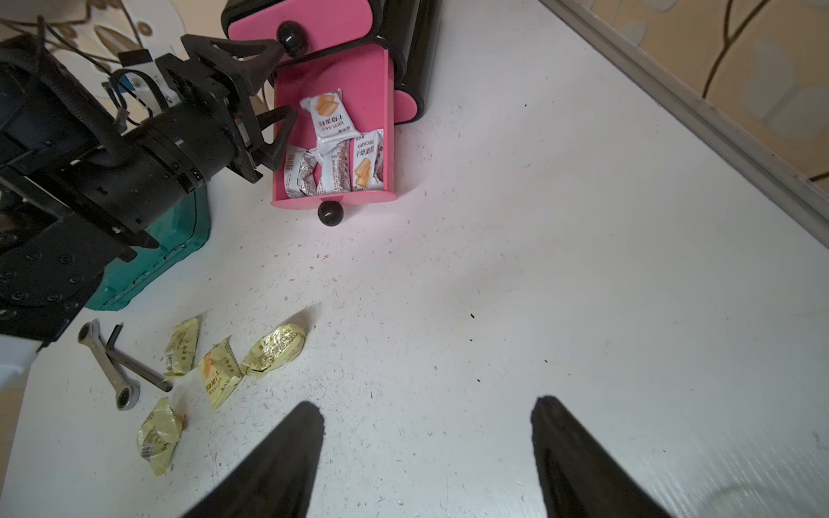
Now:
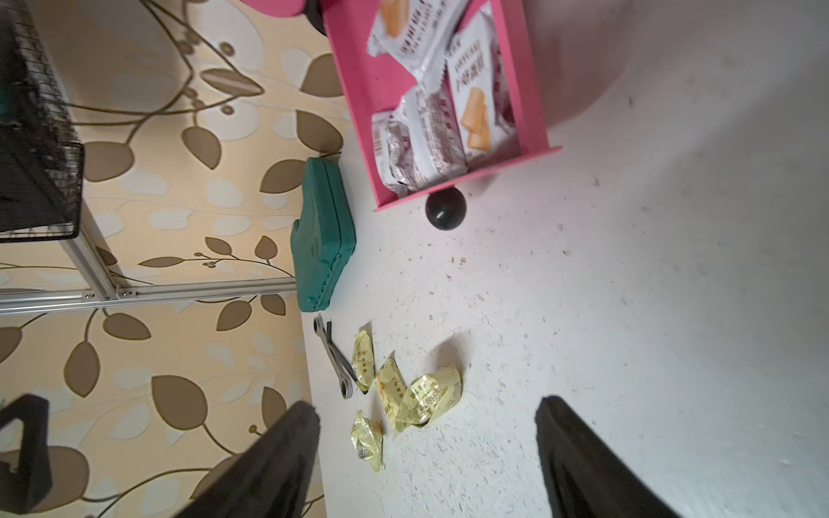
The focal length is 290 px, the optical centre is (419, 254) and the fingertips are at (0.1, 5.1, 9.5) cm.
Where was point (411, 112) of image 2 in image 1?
[327, 154]
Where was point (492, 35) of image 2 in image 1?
[379, 141]
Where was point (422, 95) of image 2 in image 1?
[336, 149]
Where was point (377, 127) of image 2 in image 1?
[293, 153]
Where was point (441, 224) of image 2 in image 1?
[326, 220]
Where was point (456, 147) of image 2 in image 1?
[347, 182]
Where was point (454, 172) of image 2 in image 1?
[344, 192]
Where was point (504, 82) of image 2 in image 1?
[380, 161]
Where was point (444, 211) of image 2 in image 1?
[330, 213]
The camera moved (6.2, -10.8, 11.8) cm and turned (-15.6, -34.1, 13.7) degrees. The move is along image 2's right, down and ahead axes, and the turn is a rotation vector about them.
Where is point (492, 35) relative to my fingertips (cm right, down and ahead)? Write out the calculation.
Match in image 1: (379, 141)
Lens distortion: small, but non-square pixels can throw off triangulation
Estimated depth: about 14.3 cm
Right of the camera: about 3.6 cm
Down from the camera: about -10.1 cm
Offset = (right, down, depth) - fingertips = (3.6, -10.1, 14.3) - (0.1, 5.1, 9.5) = (3.5, -15.2, 4.8) cm
Between the fingers? no
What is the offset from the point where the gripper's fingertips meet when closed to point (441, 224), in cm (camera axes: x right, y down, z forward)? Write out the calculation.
Match in image 1: (326, 220)
Lens distortion: small
Corrected for the turn = (326, 220) rotated by (15.6, 34.1, -13.7) degrees = (487, 138)
Shift in y = 138 - 224 = -86 px
Pixels from centre = 138 - 254 = -116 px
Depth = (focal length * move down - pixels from centre * move ahead) / shift = (290 * (-10.8) - (-116) * 11.8) / (-86) = (-3132 - (-1368.8)) / (-86) = -1763.2 / (-86) = 20.5 cm
Right of the camera: about 1.5 cm
Down from the camera: about -1.9 cm
Offset = (right, down, depth) - fingertips = (1.5, -1.9, 20.5) - (0.1, 5.1, 9.5) = (1.4, -7.0, 11.0) cm
Between the fingers? no
